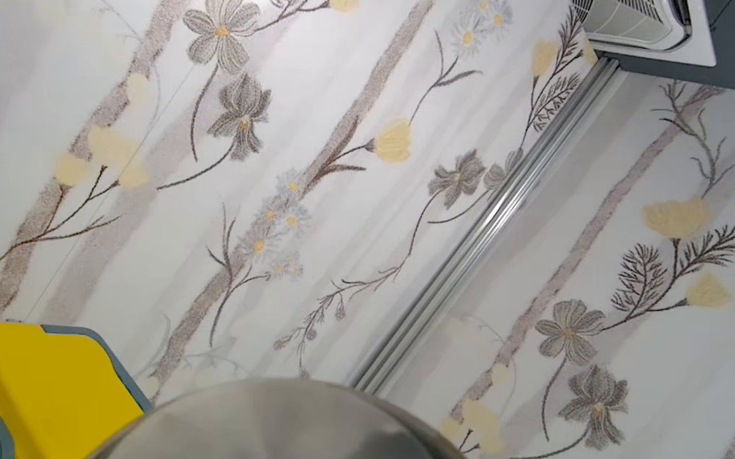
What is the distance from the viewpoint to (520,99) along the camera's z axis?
0.94 metres

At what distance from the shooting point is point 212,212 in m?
0.65

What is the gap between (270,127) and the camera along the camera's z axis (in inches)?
26.10

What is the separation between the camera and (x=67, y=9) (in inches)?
18.08

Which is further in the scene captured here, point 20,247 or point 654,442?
point 654,442

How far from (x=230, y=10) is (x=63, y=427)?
18.11 inches

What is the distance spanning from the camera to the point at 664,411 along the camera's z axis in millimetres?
754

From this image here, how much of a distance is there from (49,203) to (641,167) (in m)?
0.91

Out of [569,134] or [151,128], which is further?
[569,134]

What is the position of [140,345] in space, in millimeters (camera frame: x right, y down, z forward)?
(-325, 156, 652)

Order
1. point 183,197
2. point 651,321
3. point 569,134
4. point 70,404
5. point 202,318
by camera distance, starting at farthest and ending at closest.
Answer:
point 569,134 > point 651,321 > point 202,318 > point 183,197 > point 70,404

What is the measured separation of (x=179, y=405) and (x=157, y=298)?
621mm

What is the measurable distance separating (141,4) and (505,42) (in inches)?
23.62

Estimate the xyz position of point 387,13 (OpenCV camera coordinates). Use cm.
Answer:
(2.2, -28.7, 71.2)

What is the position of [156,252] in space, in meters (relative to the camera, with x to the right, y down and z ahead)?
(-0.285, 0.029, 0.619)

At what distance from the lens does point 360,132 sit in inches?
29.98

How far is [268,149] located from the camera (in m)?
0.67

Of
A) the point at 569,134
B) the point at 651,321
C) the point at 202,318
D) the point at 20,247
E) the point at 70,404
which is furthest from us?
the point at 569,134

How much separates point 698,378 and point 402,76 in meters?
0.56

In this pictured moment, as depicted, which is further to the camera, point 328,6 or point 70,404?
point 328,6

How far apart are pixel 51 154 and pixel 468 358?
731mm

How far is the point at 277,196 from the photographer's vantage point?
711mm

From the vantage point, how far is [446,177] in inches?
35.84
